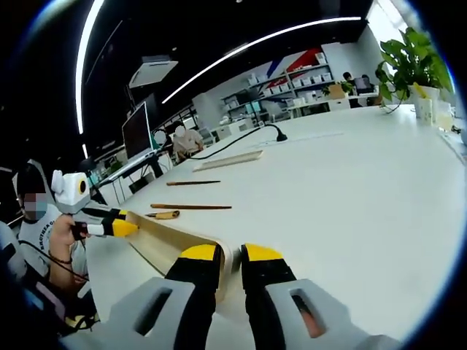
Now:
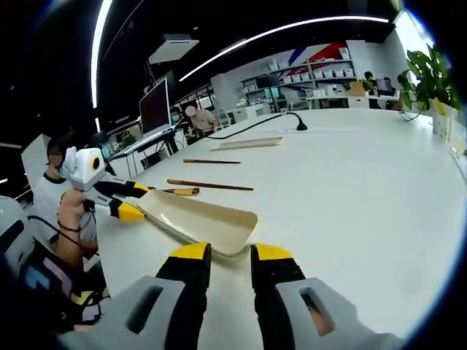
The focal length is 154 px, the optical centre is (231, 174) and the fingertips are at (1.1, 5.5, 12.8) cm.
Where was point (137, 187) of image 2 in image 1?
[122, 213]
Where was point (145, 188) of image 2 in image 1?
[130, 214]
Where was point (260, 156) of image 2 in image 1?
[240, 172]
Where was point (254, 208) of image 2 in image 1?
[235, 226]
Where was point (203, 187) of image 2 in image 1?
[183, 209]
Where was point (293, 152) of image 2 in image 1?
[274, 163]
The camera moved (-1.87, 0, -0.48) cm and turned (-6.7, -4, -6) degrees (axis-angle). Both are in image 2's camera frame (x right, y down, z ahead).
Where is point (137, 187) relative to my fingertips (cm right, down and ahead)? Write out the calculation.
Same point in image 1: (122, 213)
Lens distortion: too large to triangulate
Depth ≈ 27.0 cm
Right of the camera ≈ -19.0 cm
Down from the camera ≈ 2.5 cm
From the fingertips = (right, down, depth) − fingertips = (-19.0, 2.5, 27.0) − (1.1, 5.5, 12.8) = (-20.1, -3.0, 14.2) cm
Is that point where the fingertips would close? no
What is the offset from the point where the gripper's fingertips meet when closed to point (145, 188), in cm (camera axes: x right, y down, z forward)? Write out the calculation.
Same point in image 1: (130, 214)
Lens distortion: too large to triangulate
Depth ≈ 28.0 cm
Right of the camera ≈ -17.6 cm
Down from the camera ≈ 2.8 cm
From the fingertips = (right, down, depth) − fingertips = (-17.6, 2.8, 28.0) − (1.1, 5.5, 12.8) = (-18.7, -2.7, 15.2) cm
Is that point where the fingertips would close? no
